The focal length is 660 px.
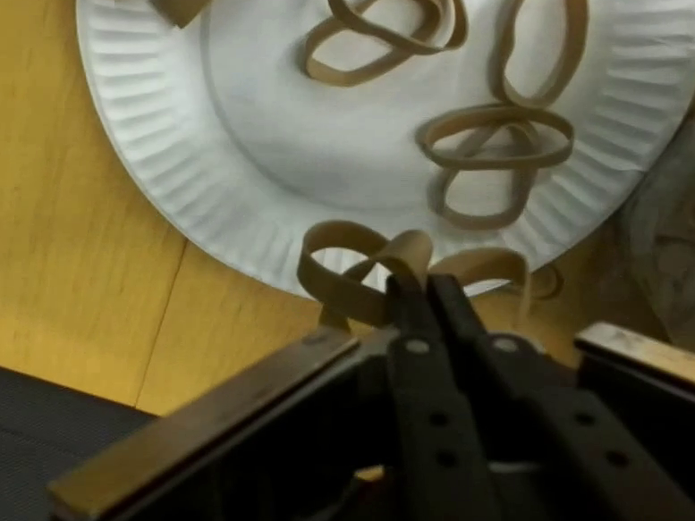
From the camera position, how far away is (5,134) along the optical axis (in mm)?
285

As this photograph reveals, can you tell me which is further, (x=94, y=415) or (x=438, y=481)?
(x=94, y=415)

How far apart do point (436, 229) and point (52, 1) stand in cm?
18.4

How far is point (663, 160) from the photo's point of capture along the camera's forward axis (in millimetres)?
252

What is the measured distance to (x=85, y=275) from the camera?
33.1 cm

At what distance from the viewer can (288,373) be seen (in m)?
0.116

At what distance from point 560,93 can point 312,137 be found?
9.8 centimetres

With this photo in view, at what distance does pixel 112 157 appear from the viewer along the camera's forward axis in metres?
0.289

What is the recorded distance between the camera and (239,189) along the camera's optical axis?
290 mm

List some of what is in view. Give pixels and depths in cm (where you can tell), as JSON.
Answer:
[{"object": "round white paper plate", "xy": [279, 134], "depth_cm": 27.5}, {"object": "lone oval band", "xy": [575, 18]}]

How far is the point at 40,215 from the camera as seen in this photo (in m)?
0.311

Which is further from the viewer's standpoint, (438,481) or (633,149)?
(633,149)

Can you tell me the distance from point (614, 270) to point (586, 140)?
0.070m

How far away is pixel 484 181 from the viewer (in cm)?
28.1

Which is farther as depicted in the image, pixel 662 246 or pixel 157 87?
pixel 157 87

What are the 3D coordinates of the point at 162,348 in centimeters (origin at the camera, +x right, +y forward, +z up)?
(-10.2, 35.7, -4.8)

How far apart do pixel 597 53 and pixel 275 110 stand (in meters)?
0.124

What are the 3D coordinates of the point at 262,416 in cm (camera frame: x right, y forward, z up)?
(-1.3, 10.3, -2.5)
